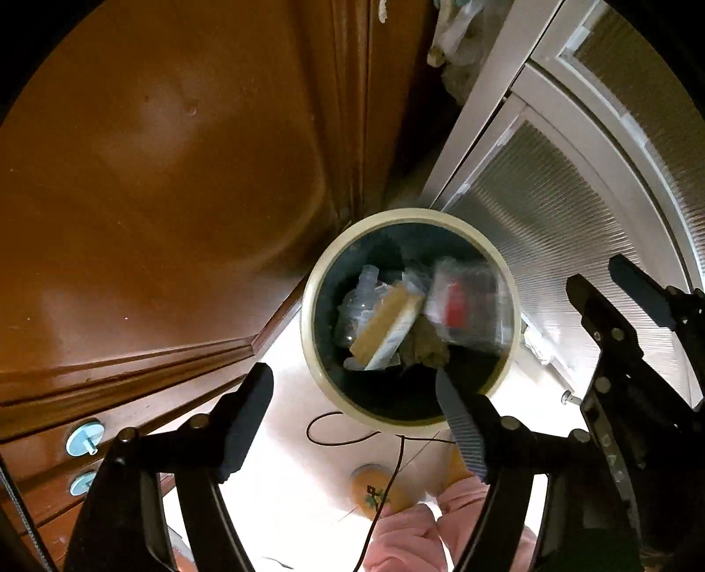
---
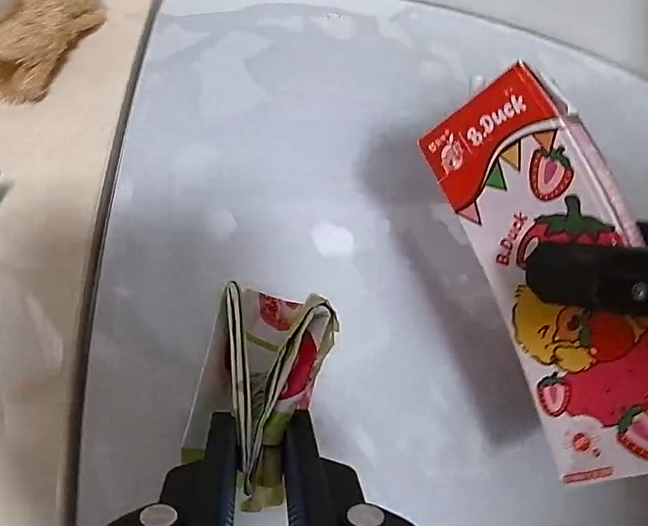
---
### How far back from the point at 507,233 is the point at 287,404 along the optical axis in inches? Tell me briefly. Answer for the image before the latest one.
About 9.7 in.

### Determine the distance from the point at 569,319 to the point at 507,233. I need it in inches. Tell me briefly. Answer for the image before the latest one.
Close to 5.2 in.

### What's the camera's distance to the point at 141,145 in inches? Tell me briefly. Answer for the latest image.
7.8 in or so.

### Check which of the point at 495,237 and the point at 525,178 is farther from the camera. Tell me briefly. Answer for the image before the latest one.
the point at 495,237

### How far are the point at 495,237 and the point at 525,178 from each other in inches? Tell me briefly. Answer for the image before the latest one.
Best guess: 4.2 in.

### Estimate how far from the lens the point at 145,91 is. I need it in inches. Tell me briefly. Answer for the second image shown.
8.4 in or so.

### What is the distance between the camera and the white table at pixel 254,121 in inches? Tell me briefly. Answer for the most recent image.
Roughly 8.4 in from the viewpoint.

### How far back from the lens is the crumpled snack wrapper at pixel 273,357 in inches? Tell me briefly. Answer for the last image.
Looks like 4.7 in.

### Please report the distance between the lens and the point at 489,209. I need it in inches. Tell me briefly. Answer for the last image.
The point at 489,209 sits about 6.0 in away.

